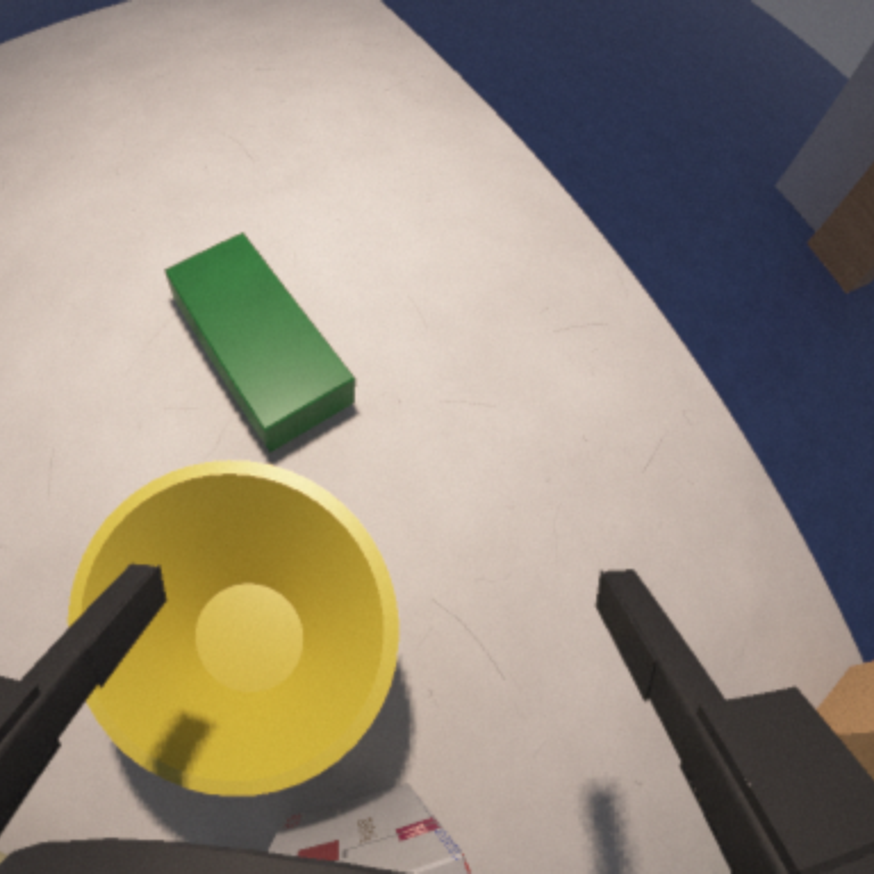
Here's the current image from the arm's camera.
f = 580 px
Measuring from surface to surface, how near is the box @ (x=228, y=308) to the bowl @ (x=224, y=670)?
3.8 cm

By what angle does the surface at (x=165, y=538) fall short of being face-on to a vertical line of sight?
60°

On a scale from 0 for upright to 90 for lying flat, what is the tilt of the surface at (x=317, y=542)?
30°

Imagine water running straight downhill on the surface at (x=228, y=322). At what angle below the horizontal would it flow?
0°

